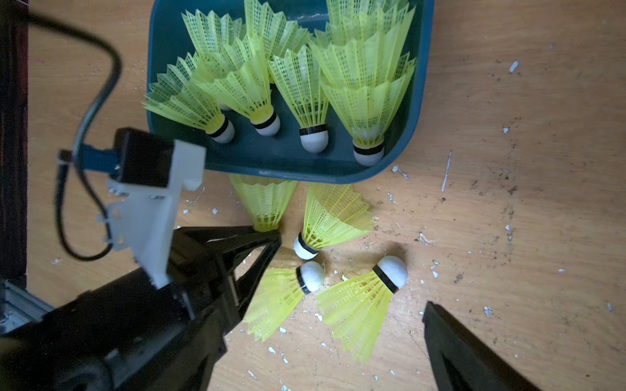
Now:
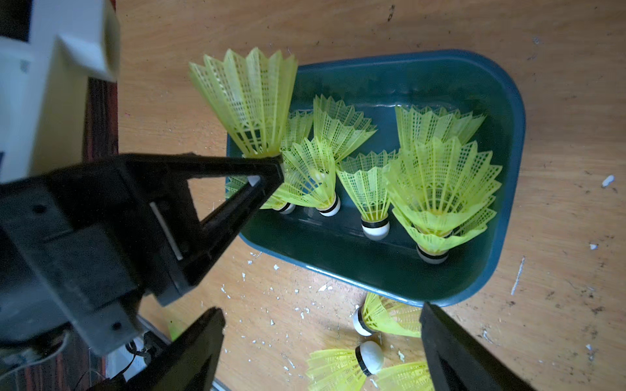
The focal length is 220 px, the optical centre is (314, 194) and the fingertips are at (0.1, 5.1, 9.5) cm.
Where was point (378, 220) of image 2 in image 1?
[314, 125]
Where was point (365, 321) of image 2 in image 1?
[308, 242]
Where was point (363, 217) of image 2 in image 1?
[299, 123]
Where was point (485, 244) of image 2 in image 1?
[405, 106]
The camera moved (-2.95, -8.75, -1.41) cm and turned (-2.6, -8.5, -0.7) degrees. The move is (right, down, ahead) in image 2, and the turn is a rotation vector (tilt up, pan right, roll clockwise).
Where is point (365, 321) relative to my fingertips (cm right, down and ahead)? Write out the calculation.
In image 1: (308, 242)
Lens distortion: small
With the camera's turn undone = (308, 242) rotated by (2.6, 8.5, 0.7) degrees = (340, 232)
Disparity in y = 232 - 321 = -89 px
Pixels from centre = 232 - 194 = 38 px
Depth = (focal length * move down - pixels from centre * move ahead) / disparity = (220 * (-8.75) - 38 * (-1.41)) / (-89) = (-1925 - (-53.58)) / (-89) = -1871.42 / (-89) = 21.0 cm
Right of the camera ≈ 4.9 cm
Down from the camera ≈ 11.4 cm
From the fingertips = (right, down, depth) - fingertips = (4.9, 11.4, 21.0) - (0.1, 5.1, 9.5) = (4.8, 6.3, 11.5) cm
Between the fingers? no
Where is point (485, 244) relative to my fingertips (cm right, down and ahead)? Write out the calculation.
In image 1: (405, 106)
Lens distortion: small
With the camera's turn undone = (405, 106) rotated by (2.6, 8.5, 0.7) degrees = (450, 88)
Disparity in y = 88 - 244 = -156 px
Pixels from centre = 88 - 194 = -106 px
Depth = (focal length * move down - pixels from centre * move ahead) / disparity = (220 * (-8.75) - (-106) * (-1.41)) / (-156) = (-1925 - 149.46) / (-156) = -2074.46 / (-156) = 13.3 cm
Right of the camera = (x - centre x) * depth / focal length = (485 - 314) * 13.3 / 220 = 10.3 cm
Down from the camera = (y - centre y) * depth / focal length = (244 - 194) * 13.3 / 220 = 3.0 cm
From the fingertips = (right, down, depth) - fingertips = (10.3, 3.0, 13.3) - (0.1, 5.1, 9.5) = (10.2, -2.1, 3.8) cm
Between the fingers? no
